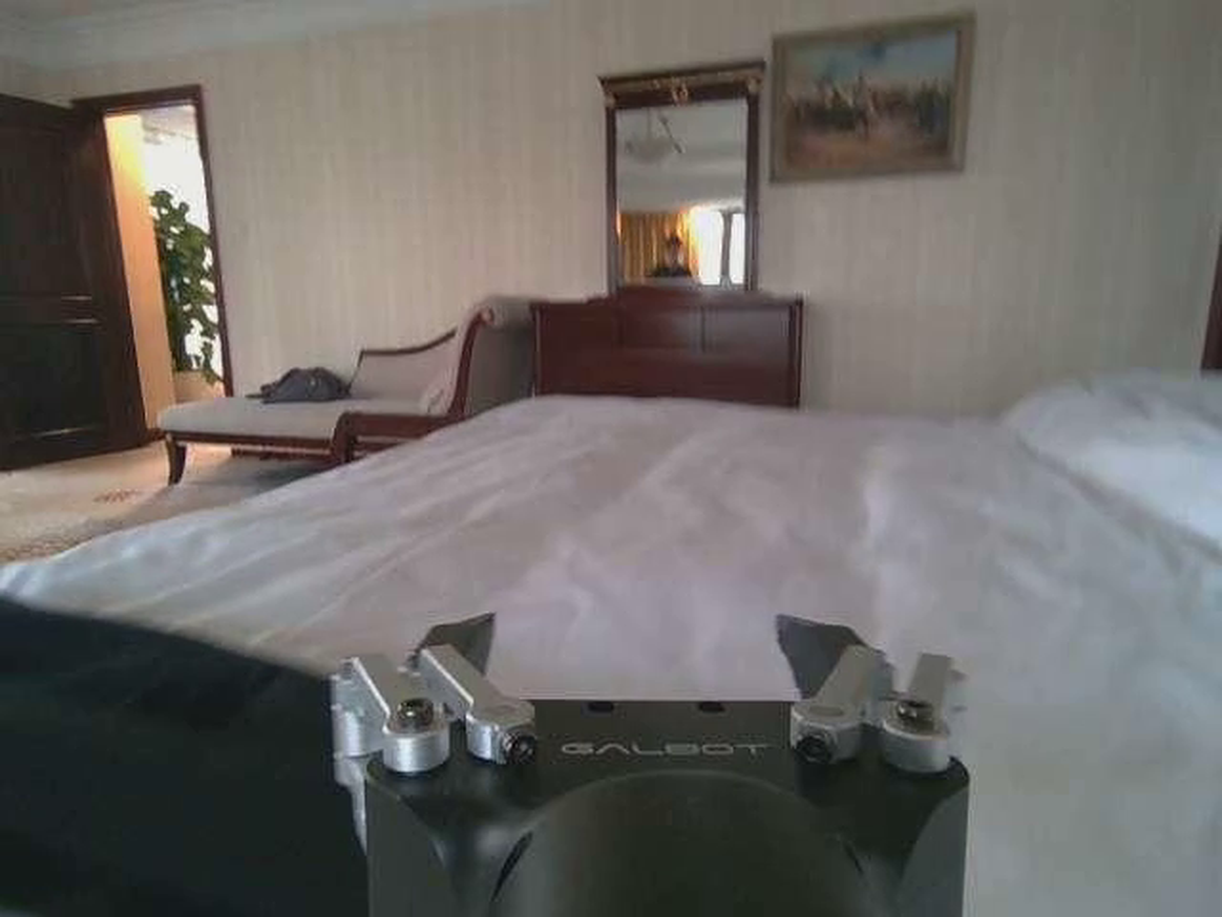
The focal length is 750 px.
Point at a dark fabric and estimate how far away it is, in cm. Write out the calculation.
Location: (316, 383)
Endpoints: (262, 387), (344, 382)
Span in pixels = sqrt((344 - 262)^2 + (387 - 382)^2) = 82 px
Actual span: about 44.5 cm
Distance = focal length * actual span / span in pixels = 750 * 44.5 / 82 = 407.0 cm
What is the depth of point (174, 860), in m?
0.29
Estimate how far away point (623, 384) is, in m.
3.24
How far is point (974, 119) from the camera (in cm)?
305.9
